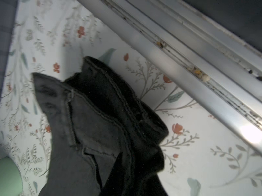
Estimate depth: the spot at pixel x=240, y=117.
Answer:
Somewhere near 96 millimeters.
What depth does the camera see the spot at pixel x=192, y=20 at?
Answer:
About 115 millimeters from the camera.
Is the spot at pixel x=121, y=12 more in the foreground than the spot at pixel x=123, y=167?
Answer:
no
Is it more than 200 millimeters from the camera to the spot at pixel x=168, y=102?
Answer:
no
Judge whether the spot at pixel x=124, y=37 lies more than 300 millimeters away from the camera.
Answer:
no
